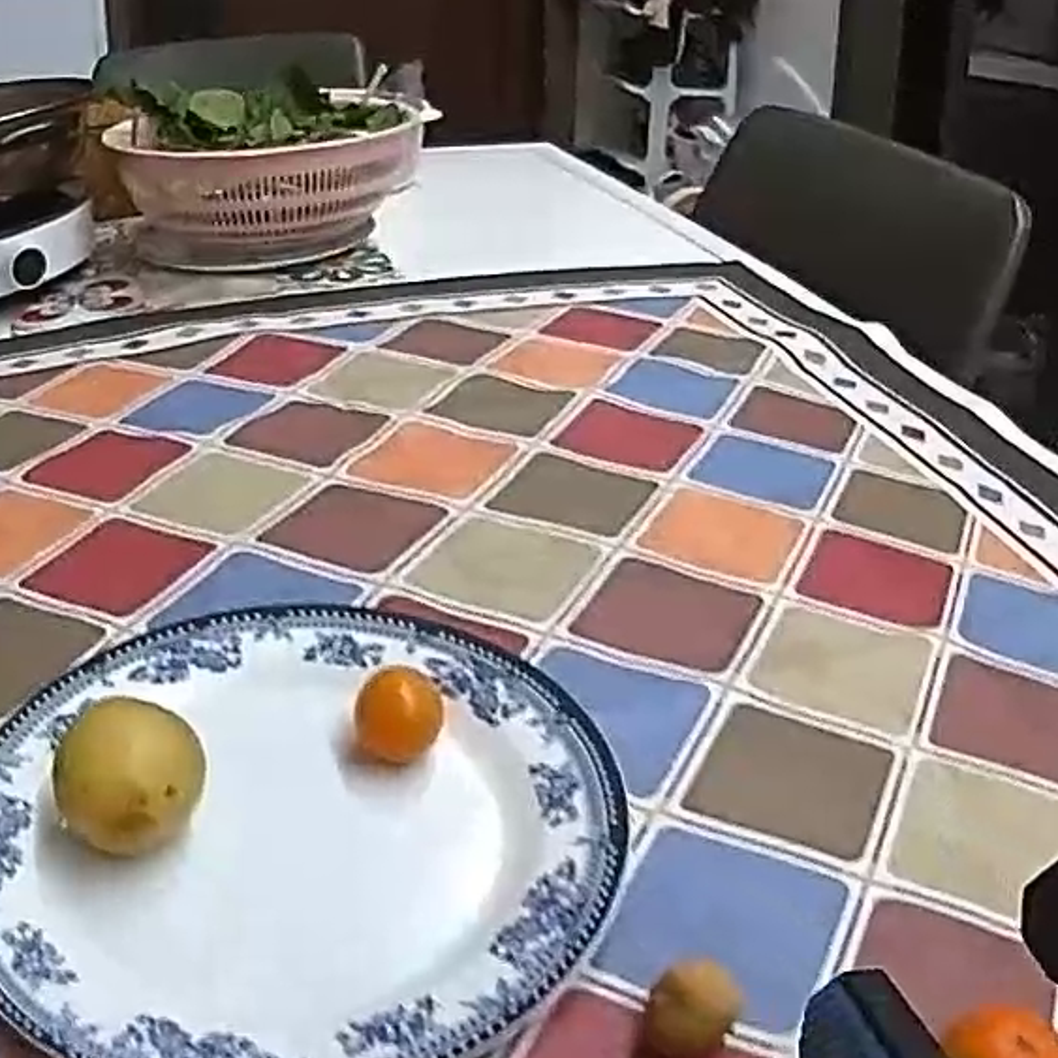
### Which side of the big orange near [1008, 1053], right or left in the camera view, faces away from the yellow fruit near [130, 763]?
right

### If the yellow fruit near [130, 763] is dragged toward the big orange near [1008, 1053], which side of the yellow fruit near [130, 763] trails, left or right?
left

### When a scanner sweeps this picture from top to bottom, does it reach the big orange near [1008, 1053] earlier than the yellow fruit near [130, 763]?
no

